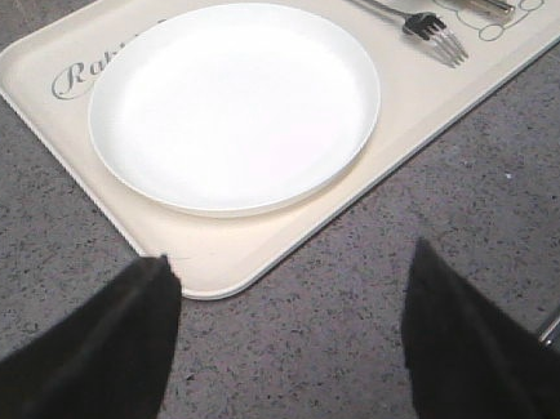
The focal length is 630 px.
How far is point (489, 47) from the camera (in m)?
0.443
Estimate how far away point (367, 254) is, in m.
0.344
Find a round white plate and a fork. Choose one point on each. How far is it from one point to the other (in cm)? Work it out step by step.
Round white plate: at (234, 107), depth ≈ 41.4 cm
Fork: at (423, 25), depth ≈ 44.4 cm
Offset across the image ≈ 14.3 cm
Depth offset = 44.4 - 41.4 = 3.0 cm
Straight-line distance = sqrt(offset across the image^2 + depth offset^2) = sqrt(14.3^2 + 3.0^2) = 14.6 cm
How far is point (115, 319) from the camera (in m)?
0.090
